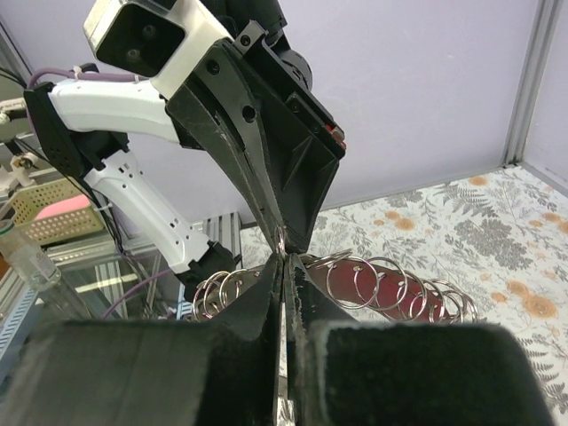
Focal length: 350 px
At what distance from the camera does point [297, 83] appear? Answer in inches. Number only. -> 8.4
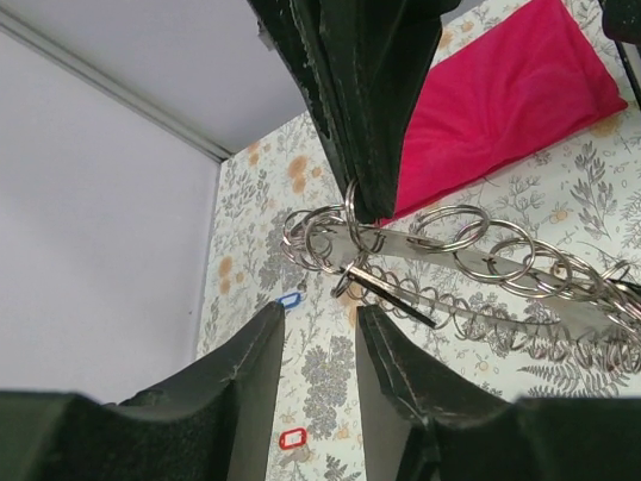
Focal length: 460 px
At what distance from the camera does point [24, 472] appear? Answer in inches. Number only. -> 1.2
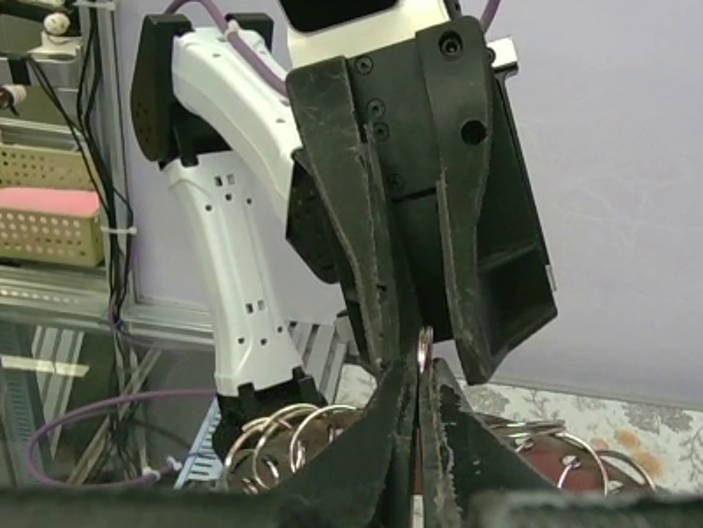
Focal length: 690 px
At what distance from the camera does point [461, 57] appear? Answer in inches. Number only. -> 8.4
